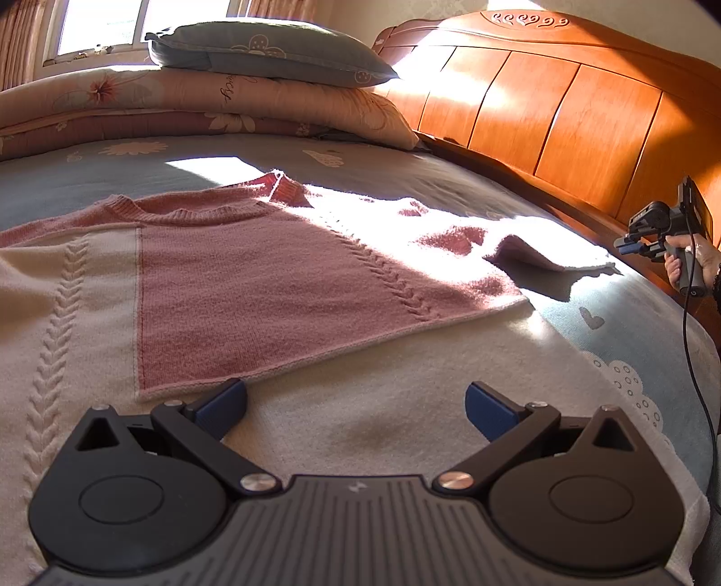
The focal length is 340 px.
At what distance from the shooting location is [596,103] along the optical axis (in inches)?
22.66

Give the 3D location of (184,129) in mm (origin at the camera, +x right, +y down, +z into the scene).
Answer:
(-430, -438, 680)

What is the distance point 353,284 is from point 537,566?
0.214 meters

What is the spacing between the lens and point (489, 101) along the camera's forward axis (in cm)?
84.9

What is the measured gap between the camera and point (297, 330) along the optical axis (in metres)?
0.188

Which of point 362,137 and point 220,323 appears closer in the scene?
point 220,323

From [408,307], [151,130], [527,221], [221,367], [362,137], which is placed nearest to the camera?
[221,367]

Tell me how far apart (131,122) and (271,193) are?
593mm

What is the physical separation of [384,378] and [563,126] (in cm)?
87.8

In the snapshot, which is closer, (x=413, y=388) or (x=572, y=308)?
(x=413, y=388)

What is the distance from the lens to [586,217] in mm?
643

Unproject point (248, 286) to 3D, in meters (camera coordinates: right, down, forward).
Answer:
(-0.072, -0.012, 0.216)

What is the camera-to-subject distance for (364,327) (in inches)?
8.00

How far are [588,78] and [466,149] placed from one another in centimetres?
46.2

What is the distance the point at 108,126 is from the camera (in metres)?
0.566

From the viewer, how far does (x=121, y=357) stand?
0.140m

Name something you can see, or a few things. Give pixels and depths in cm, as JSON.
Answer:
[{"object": "bed", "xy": [639, 342], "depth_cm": 28.5}]

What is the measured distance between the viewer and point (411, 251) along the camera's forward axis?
0.994 ft
